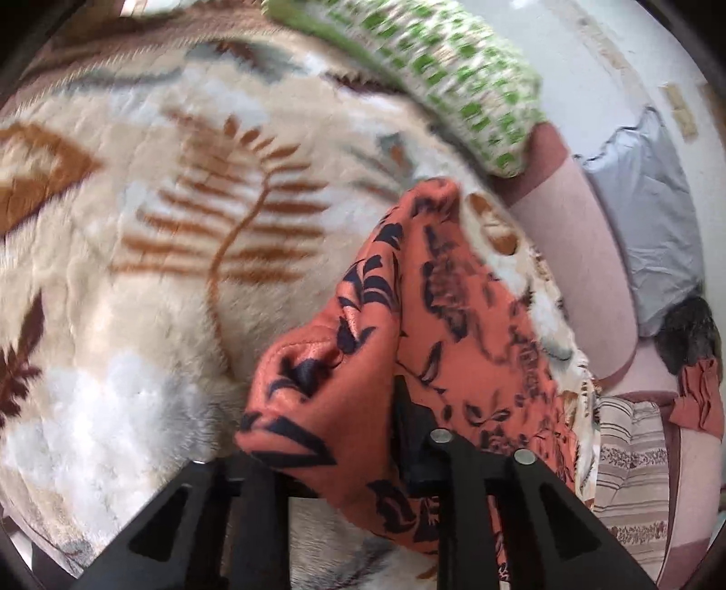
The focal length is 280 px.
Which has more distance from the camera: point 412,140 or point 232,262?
point 412,140
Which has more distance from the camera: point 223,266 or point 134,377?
point 223,266
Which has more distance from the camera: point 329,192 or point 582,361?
point 582,361
